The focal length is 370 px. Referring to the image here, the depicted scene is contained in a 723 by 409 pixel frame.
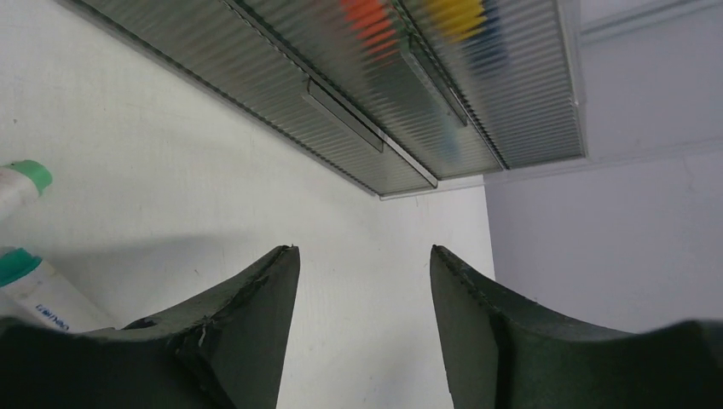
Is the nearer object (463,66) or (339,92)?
(463,66)

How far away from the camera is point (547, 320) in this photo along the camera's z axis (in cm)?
7.4

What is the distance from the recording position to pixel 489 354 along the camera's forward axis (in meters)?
0.076

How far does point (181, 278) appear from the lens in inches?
6.57

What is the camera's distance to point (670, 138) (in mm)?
576

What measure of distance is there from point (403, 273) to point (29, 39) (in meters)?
0.294

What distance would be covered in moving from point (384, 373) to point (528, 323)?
10.05 inches

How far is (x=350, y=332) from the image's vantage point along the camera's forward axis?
269 millimetres

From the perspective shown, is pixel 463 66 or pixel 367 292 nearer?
pixel 463 66

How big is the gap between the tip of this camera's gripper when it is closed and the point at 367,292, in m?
0.152

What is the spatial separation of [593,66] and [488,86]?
0.598 m

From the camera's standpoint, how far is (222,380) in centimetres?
7.2

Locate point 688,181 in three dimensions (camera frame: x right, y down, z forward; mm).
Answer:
(496, -41, 564)

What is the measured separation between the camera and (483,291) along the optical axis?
0.308 feet

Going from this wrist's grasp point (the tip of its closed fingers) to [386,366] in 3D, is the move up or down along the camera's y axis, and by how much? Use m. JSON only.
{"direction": "down", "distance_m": 0.112}

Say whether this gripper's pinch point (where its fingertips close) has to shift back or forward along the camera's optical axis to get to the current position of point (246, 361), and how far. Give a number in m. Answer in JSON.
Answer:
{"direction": "back", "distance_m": 0.062}

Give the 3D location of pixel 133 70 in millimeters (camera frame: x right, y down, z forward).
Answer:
(-103, -60, 161)

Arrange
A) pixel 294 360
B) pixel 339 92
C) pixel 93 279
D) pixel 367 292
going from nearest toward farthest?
1. pixel 93 279
2. pixel 339 92
3. pixel 294 360
4. pixel 367 292

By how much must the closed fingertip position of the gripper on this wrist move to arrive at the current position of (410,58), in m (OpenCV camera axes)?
(0.019, -0.079, 0.000)

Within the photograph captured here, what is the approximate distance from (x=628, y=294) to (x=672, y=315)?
6.2 centimetres

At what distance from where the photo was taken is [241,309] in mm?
84

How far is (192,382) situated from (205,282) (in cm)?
12.6

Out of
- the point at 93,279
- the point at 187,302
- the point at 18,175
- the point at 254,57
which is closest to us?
the point at 187,302

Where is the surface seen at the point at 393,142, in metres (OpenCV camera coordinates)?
(0.016, -0.041, 0.232)

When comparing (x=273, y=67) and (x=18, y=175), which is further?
(x=273, y=67)

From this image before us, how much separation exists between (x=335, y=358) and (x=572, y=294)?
550 mm

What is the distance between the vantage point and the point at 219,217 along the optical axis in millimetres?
189
